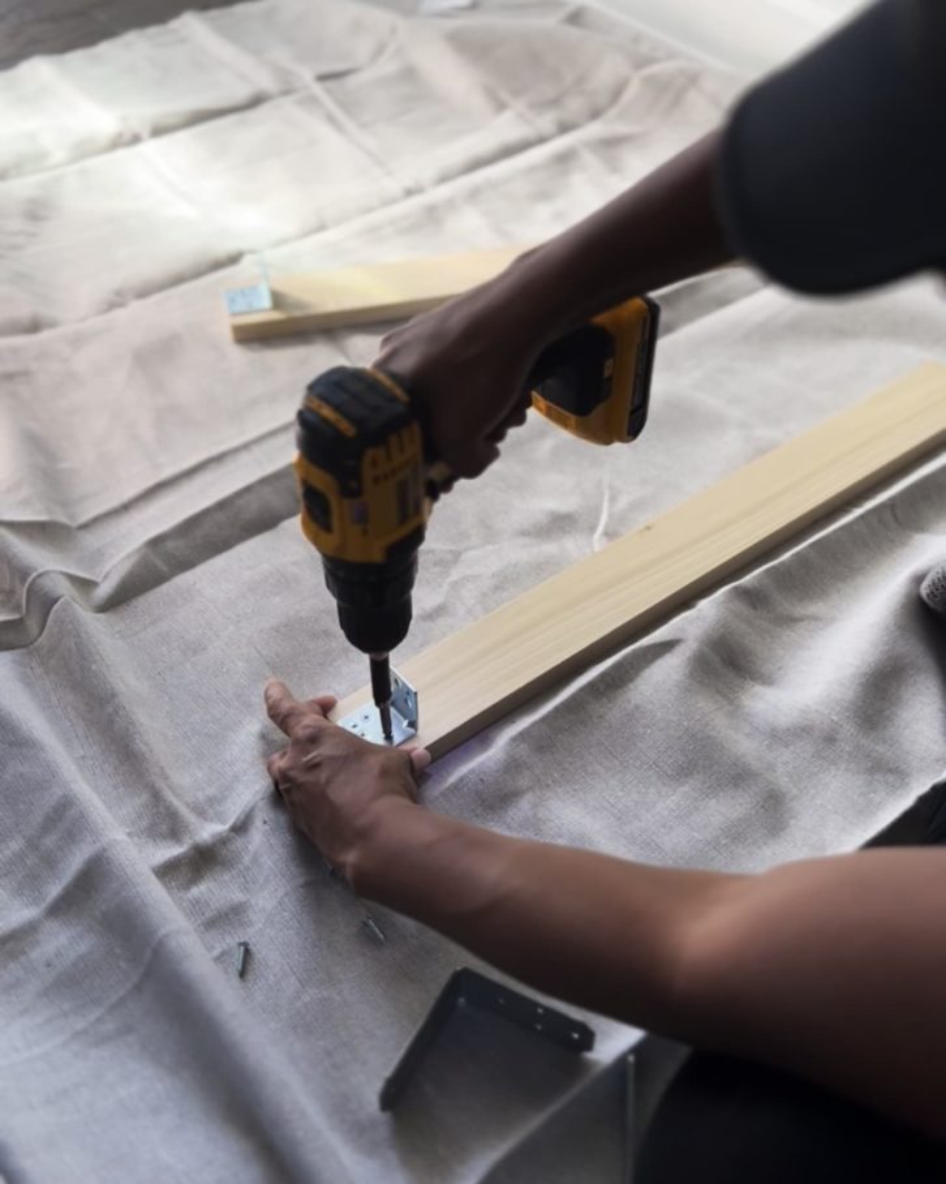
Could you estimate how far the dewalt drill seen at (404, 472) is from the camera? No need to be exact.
0.82 m

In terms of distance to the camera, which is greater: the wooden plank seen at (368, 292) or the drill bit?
the wooden plank

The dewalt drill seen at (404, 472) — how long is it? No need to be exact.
0.20 m

